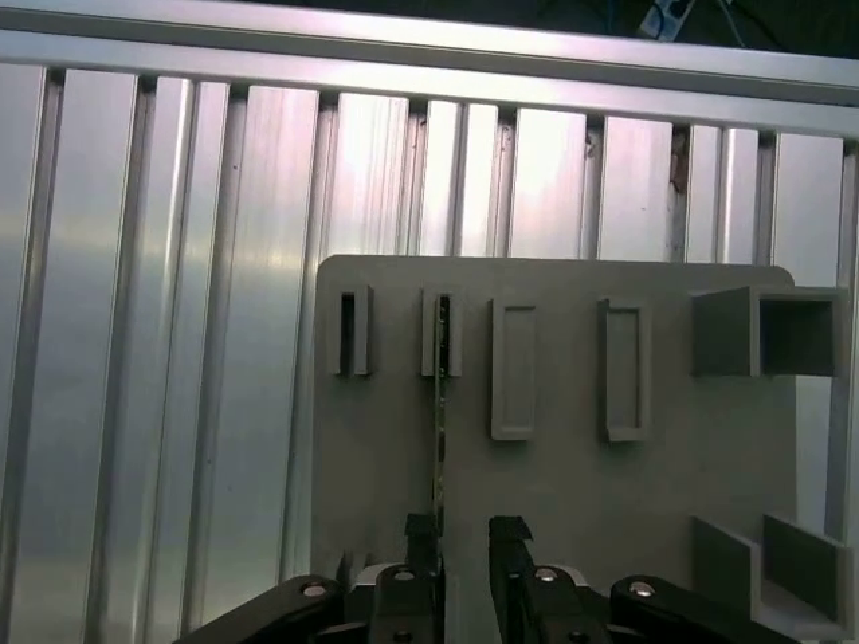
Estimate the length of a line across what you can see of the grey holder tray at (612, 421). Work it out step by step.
Real size ≈ 20.6 cm
Opposite edges: (314, 447), (795, 454)
Size in the image = √((795 − 314)² + (454 − 447)²) = 481 px
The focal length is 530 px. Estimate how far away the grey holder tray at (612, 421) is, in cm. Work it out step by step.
Distance = focal length × real size ÷ size in the image = 530 × 20.6 ÷ 481 = 22.7 cm
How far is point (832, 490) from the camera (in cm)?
23.4
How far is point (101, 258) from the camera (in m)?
0.228
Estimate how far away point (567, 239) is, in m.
0.235
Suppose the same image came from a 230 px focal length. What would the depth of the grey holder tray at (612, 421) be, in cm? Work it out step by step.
Distance = focal length × real size ÷ size in the image = 230 × 20.6 ÷ 481 = 9.9 cm
